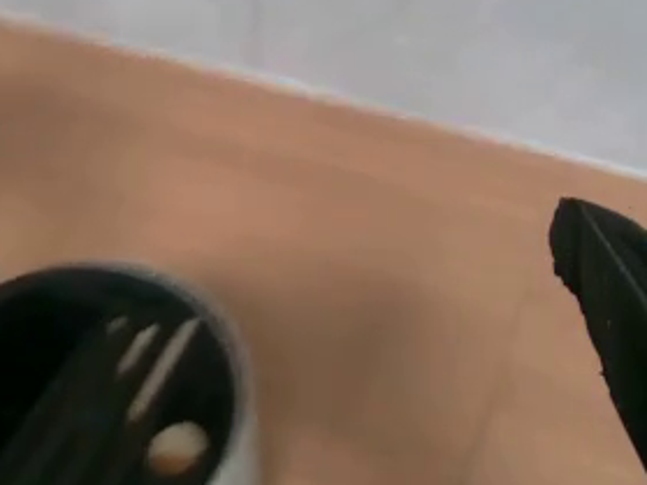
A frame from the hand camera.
How far into the scene is the surface at (253, 328), counting from the camera? Answer: 0.604 m
Need to know the nearer one: the surface at (638, 172) or the holder at (86, 435). Answer: the holder at (86, 435)
From the camera's point of view, which is nearer: the surface at (270, 73) or the surface at (184, 365)? Answer: the surface at (184, 365)
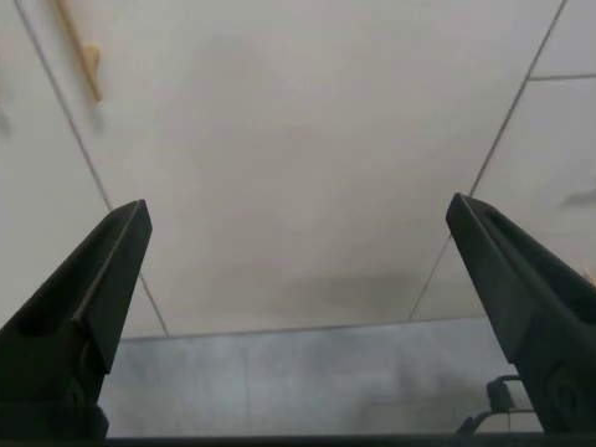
How far into the scene is the grey cabinet doors at (284, 148), counting from the camera? Answer: 0.410 m
Need to know the nearer one: the surface at (247, 325) or the surface at (201, 80). Answer: the surface at (201, 80)
From the camera's point of view, which is nearer: the surface at (587, 247) or the surface at (416, 93)? Answer: the surface at (416, 93)
